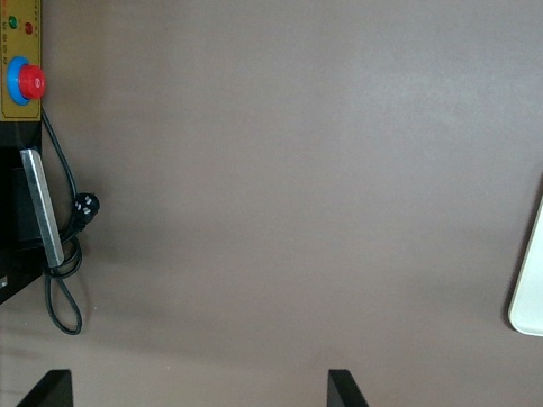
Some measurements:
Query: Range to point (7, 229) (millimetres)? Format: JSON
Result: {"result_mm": 503}
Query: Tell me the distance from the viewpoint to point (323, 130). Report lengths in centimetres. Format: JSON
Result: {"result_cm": 59.0}
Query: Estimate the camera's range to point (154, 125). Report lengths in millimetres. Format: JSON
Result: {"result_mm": 589}
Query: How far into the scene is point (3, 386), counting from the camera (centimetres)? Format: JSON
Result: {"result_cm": 67.2}
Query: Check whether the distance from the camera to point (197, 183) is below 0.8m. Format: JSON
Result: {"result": true}
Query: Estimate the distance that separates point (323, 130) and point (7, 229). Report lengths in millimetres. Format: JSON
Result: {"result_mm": 415}
